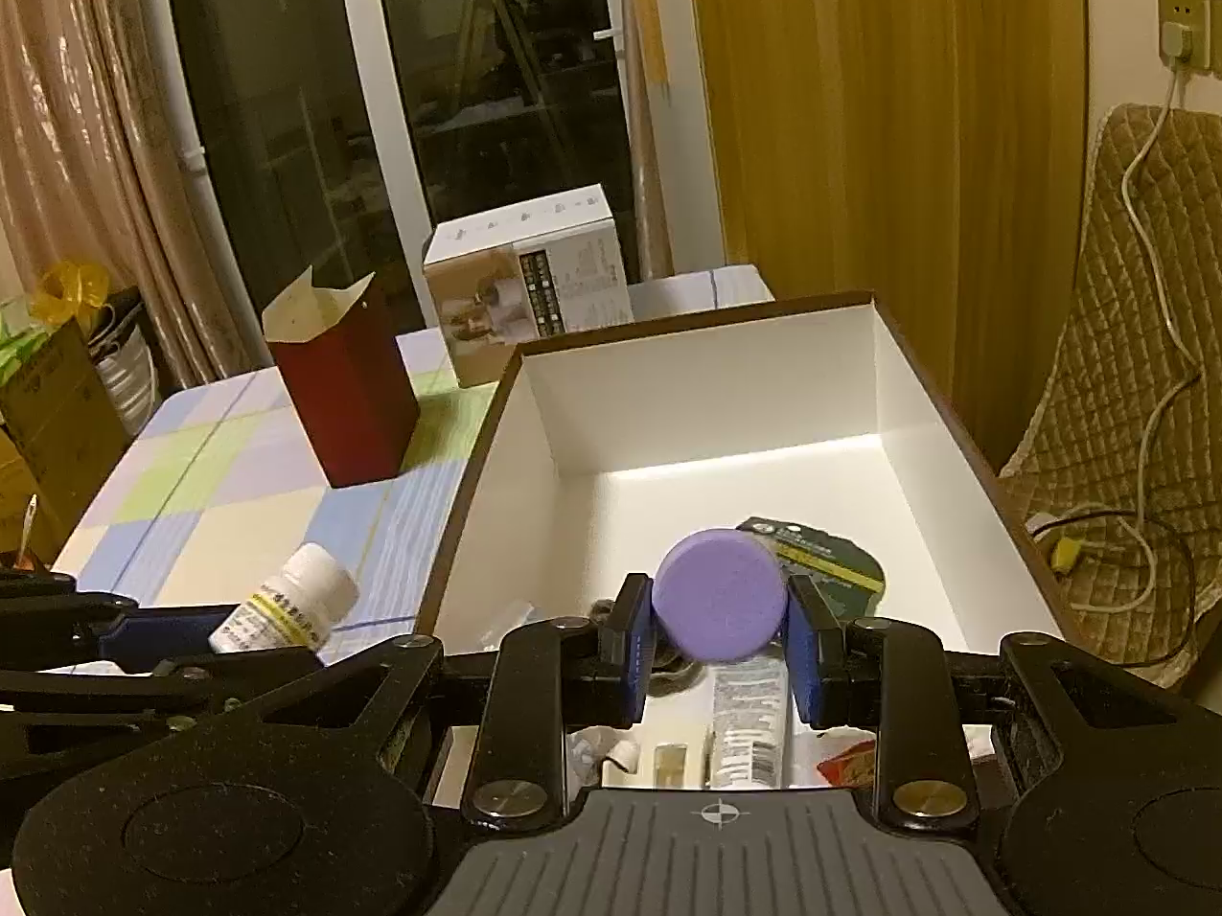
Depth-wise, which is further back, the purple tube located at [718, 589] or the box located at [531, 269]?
box
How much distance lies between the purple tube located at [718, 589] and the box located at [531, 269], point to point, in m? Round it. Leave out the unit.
0.55
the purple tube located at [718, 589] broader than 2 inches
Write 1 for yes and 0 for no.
0
